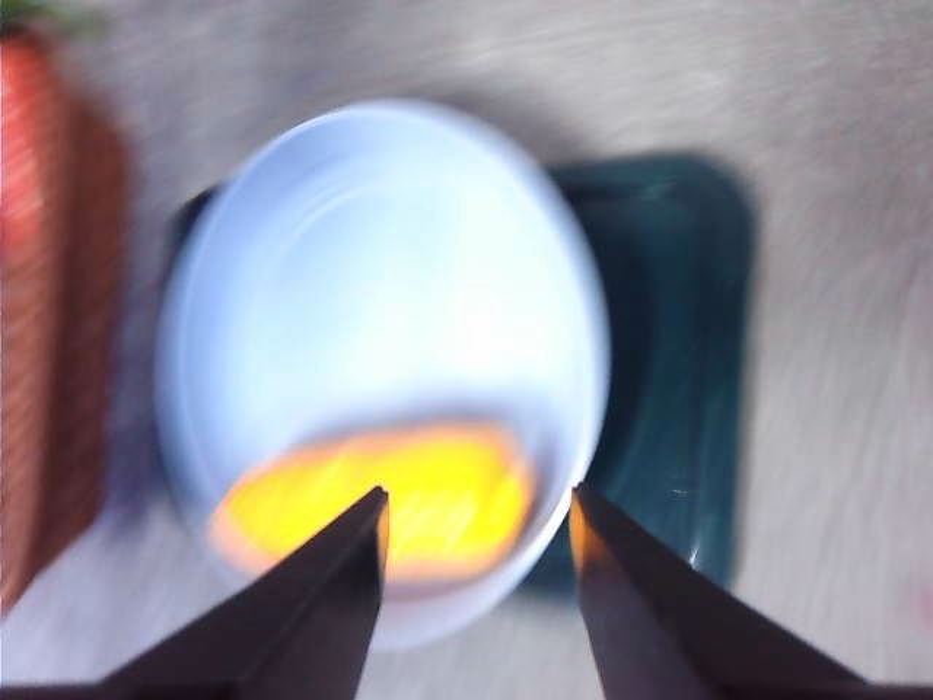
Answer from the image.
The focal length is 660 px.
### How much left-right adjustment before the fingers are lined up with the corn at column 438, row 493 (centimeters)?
For the corn at column 438, row 493: 1.3 cm to the left.

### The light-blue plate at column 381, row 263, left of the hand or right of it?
Left.

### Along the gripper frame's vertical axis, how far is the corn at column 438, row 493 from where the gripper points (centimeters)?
The up/down offset of the corn at column 438, row 493 from the tool axis, in gripper coordinates, is 4.5 cm down.

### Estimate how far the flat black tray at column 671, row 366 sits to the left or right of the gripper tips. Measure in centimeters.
Maybe 6.5 cm to the right.

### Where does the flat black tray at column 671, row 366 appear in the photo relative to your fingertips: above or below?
The flat black tray at column 671, row 366 appears above the fingertips in the photo.

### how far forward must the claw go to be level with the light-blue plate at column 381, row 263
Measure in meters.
0.166 m forward.

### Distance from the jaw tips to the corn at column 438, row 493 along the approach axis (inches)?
Looks like 2.8 in.

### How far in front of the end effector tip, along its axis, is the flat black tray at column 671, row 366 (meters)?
Approx. 0.101 m.

